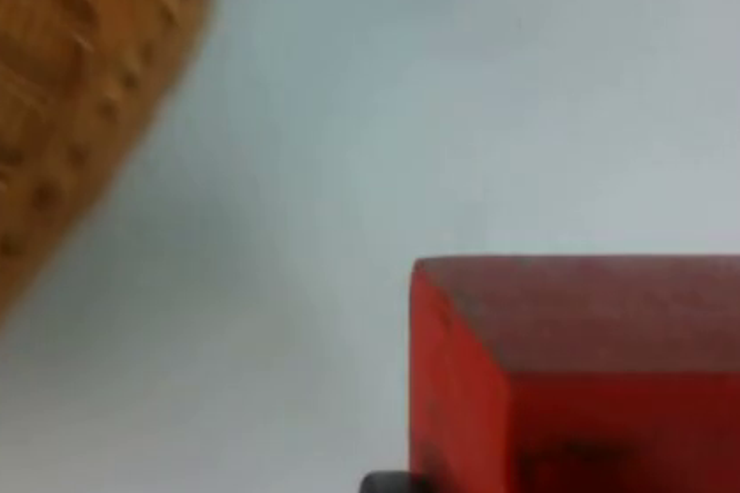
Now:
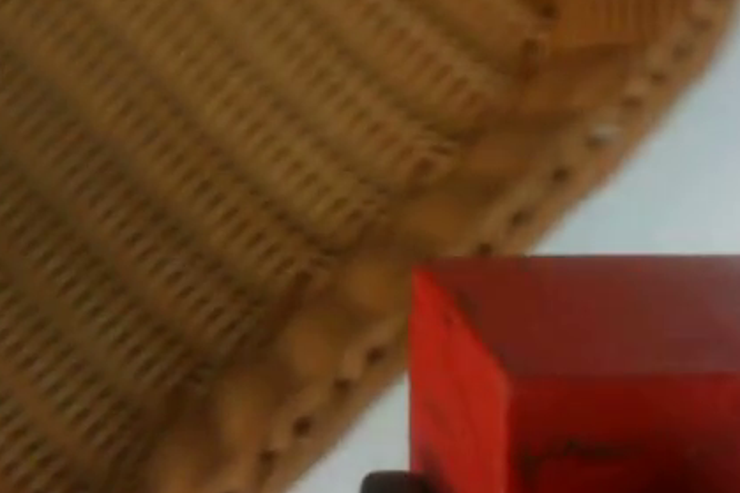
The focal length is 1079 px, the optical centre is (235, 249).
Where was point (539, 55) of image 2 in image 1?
[86, 61]
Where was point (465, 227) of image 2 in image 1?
out of view
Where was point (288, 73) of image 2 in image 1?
out of view
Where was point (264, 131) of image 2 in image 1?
out of view
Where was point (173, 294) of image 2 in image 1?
out of view
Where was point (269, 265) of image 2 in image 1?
out of view
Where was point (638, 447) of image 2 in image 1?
on the gripper
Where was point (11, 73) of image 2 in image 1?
out of view
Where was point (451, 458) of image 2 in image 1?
on the gripper
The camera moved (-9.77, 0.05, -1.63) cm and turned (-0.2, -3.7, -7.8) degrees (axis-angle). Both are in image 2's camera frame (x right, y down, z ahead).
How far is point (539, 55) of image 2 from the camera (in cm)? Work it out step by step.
Match in image 1: (86, 61)
Lens distortion: small
With the camera's turn undone = (86, 61) rotated by (0.2, 3.7, 7.8) degrees = (183, 45)
Parallax in x = 183 - 539 = -356 px
Pixels from centre = 183 - 235 = -52 px
Depth = (focal length × move right - pixels from centre × move ahead) / parallax = (1079 × (-9.77) - (-52) × (-1.63)) / (-356) = (-10541.83 - 84.76) / (-356) = -10626.59 / (-356) = 29.8 cm
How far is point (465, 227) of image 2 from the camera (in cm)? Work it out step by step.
Match in image 1: out of view, so can't triangulate
Depth ≈ 25.6 cm
